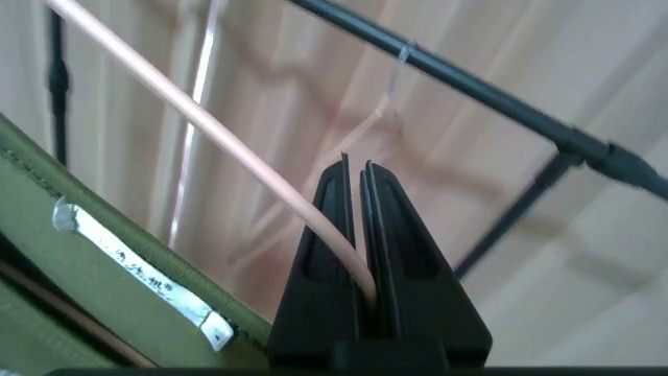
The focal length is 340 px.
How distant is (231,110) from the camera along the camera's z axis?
63.7cm

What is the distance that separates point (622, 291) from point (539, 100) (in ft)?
1.460

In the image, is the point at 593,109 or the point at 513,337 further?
the point at 513,337

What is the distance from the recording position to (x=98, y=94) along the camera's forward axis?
0.713 metres

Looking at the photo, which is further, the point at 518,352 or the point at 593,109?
the point at 518,352

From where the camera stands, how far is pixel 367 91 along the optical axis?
55.7 cm

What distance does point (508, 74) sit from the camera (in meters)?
0.482

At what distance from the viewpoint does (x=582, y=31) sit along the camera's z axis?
1.399ft

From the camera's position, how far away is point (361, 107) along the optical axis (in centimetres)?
57.4

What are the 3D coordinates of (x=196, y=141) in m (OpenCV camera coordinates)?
(-0.285, -0.102, 0.698)

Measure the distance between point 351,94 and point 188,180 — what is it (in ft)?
1.438

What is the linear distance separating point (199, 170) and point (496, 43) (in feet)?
2.030

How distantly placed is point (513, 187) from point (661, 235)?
260mm

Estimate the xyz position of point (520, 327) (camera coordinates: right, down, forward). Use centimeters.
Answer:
(43.1, 31.6, 76.5)

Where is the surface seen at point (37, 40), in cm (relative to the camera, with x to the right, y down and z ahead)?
(-57.9, -29.4, 64.1)

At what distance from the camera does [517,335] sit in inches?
30.78

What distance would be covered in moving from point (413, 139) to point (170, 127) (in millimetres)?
476

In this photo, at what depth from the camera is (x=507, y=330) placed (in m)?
0.782

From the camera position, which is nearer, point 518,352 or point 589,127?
point 589,127

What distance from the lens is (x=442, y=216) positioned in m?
0.644

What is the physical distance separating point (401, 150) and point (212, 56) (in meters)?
0.373
